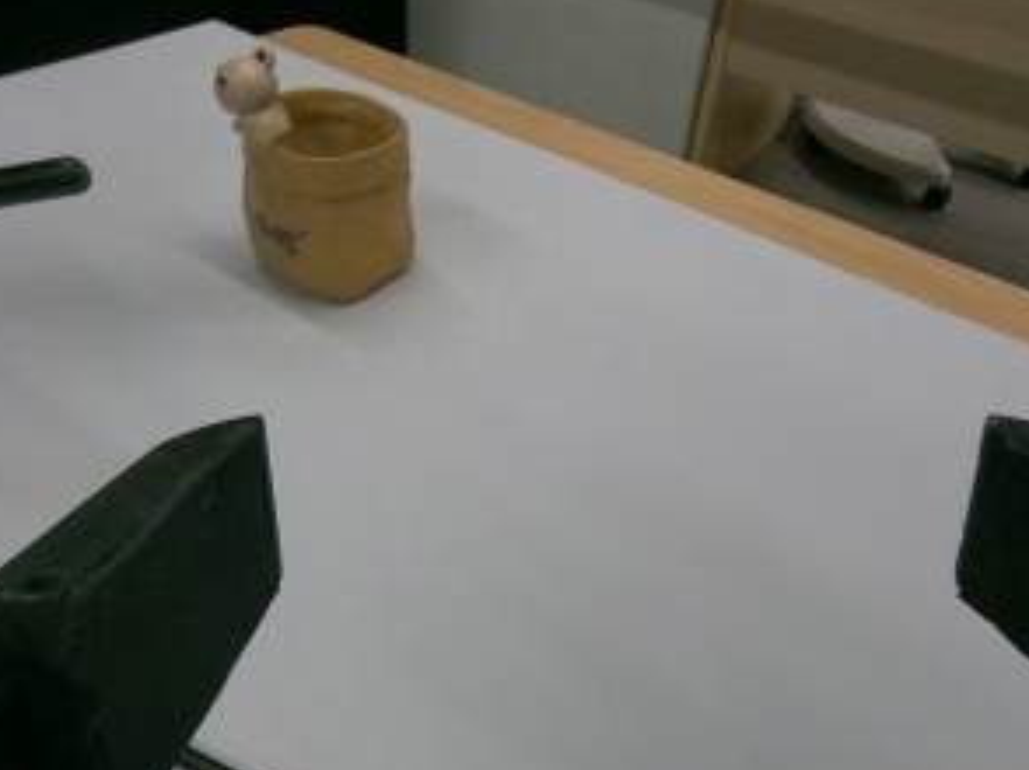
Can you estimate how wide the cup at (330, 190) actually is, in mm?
78 mm
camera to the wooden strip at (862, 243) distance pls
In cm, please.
49.5 cm
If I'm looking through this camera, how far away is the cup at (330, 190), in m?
0.331 m
